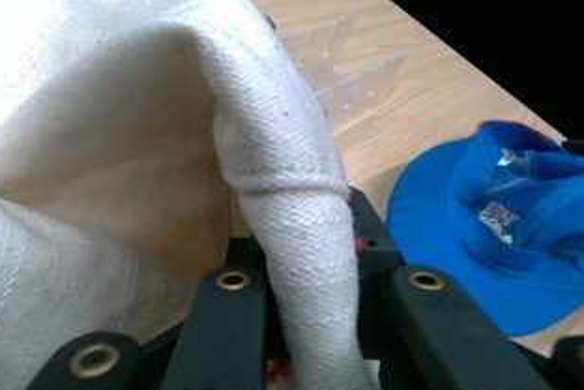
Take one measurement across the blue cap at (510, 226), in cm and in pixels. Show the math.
Physical span ~ 16.5 cm
Edge pixels: (476, 133), (546, 325)
Span in pixels = sqrt((546 - 476)**2 + (325 - 133)**2) = 204 px
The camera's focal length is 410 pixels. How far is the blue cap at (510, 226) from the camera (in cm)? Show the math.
Depth = focal length * physical span / span in pixels = 410 * 16.5 / 204 = 33.2 cm
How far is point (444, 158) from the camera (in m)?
0.338
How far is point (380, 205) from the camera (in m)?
0.346
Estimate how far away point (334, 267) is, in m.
0.073
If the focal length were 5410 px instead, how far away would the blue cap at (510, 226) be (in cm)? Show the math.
Depth = focal length * physical span / span in pixels = 5410 * 16.5 / 204 = 437.6 cm
